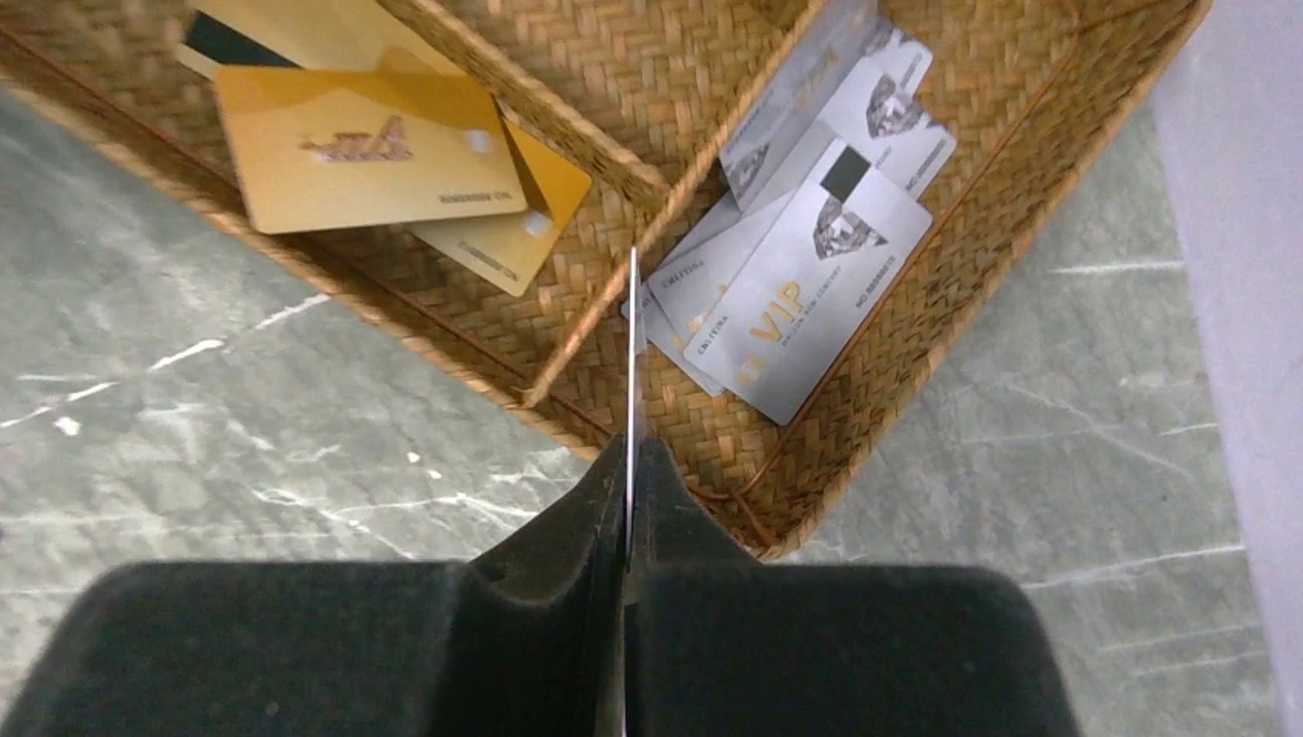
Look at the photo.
If the gold-tan card seen at (364, 146) started tipping sideways toward the pocketed credit card seen at (812, 283), which side of the gold-tan card seen at (364, 146), right or left as the camera sees it, would need a brace?
A) right
B) left
A

To keep the pocketed credit card seen at (812, 283) from colliding with the gold-tan card seen at (364, 146), which sideways direction in the image should it not be moved, right or left?
A) left
B) right
A

Using top-left origin pixel coordinates, which of the gold-tan card seen at (364, 146) or the pocketed credit card seen at (812, 283) has the maximum vertical coordinate?
A) the pocketed credit card
B) the gold-tan card
A

